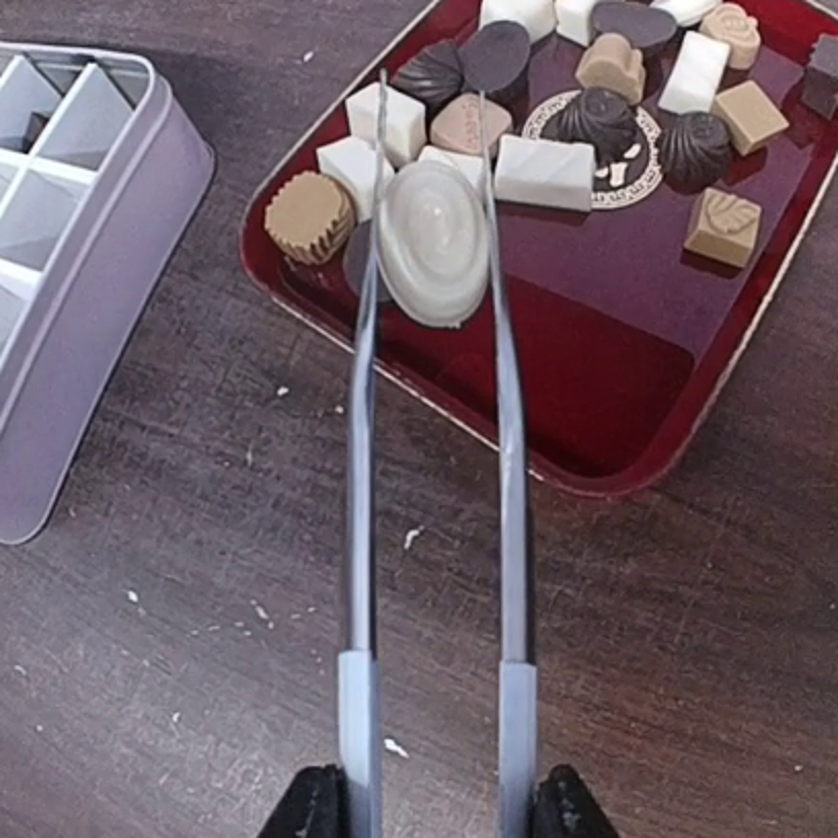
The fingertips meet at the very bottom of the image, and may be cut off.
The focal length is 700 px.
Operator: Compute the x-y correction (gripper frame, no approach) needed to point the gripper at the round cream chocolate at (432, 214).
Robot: left by 1 mm; up by 70 mm
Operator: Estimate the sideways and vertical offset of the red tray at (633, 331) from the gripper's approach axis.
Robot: right by 68 mm; up by 24 mm
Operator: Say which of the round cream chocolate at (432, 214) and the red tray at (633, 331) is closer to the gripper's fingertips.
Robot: round cream chocolate
